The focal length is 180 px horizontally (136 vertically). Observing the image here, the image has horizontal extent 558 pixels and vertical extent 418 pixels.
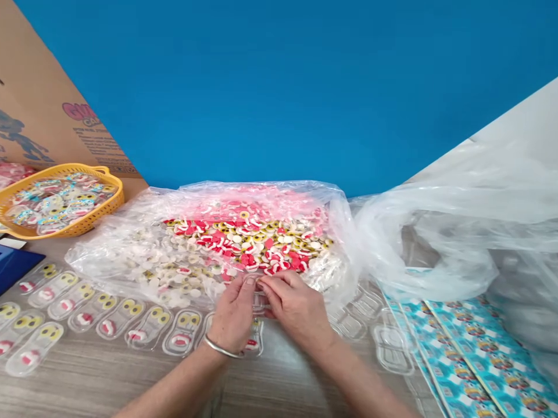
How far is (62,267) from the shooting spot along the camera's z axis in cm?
29.4

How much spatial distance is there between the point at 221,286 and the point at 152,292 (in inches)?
5.25

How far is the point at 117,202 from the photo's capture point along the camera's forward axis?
1.201 feet

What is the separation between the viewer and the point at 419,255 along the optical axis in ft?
1.712

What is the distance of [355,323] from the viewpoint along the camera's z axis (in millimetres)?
373

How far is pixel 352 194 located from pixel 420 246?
0.928 feet

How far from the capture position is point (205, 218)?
39.8 centimetres

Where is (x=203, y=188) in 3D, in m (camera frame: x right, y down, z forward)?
(-0.164, -0.061, 0.371)

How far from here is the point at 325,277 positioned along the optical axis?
0.381 meters

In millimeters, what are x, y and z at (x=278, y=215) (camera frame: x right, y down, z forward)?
(-3, 18, 421)

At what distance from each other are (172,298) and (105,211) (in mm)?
291

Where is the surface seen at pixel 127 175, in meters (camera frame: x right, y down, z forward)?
(-0.464, -0.138, 0.476)

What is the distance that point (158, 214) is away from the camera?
386 millimetres

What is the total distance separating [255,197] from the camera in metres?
0.404

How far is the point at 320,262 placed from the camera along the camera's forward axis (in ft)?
1.302

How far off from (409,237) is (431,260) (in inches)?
3.13

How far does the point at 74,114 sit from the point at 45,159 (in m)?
0.250

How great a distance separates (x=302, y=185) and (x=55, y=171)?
60.3 centimetres
